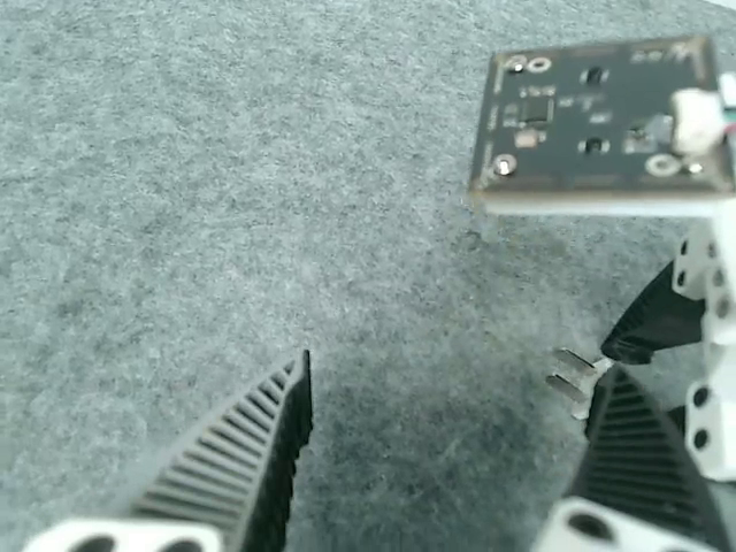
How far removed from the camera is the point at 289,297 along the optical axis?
0.164 metres

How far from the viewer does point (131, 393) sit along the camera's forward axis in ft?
0.495

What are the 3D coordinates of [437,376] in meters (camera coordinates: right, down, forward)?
(0.025, 0.032, 0.162)

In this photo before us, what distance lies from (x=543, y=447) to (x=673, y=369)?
0.057m

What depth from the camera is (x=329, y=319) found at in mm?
163

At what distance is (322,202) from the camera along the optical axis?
17.6cm

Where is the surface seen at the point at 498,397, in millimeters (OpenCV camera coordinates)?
(45, 39, 164)

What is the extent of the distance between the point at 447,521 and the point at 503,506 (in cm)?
1.8

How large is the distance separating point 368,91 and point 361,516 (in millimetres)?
147

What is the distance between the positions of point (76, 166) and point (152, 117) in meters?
0.030

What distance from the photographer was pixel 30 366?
148 millimetres

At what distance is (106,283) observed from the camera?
0.159 m

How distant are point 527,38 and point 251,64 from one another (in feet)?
0.377

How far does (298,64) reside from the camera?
0.203 m

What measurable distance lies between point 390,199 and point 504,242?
42 mm

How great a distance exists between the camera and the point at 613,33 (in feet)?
0.730

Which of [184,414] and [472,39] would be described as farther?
[472,39]

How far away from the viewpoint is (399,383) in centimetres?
15.9

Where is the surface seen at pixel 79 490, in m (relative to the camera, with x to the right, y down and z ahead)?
(-0.075, 0.058, 0.141)
